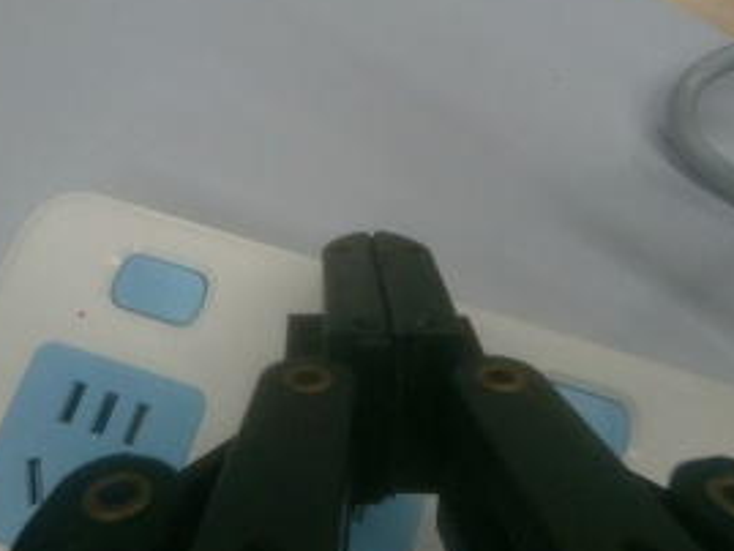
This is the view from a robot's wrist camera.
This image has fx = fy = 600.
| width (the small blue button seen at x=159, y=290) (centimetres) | 1.1 |
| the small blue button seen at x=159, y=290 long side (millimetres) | 17 |
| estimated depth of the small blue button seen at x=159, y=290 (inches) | 4.6 |
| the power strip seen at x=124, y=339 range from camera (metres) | 0.113 |
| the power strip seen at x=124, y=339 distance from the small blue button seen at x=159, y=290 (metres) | 0.011 |
